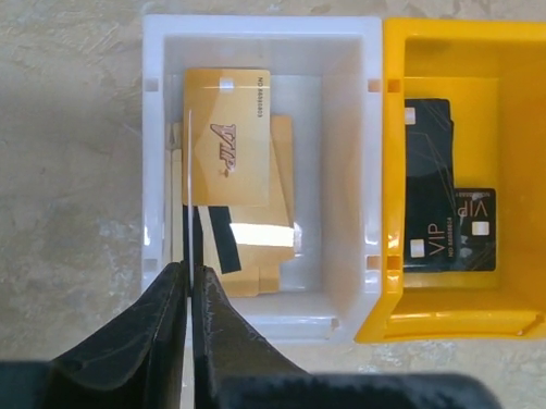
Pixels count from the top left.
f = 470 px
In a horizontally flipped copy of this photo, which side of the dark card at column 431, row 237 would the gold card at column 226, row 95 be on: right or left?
right

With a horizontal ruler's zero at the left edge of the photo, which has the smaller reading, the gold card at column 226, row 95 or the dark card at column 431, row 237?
the gold card

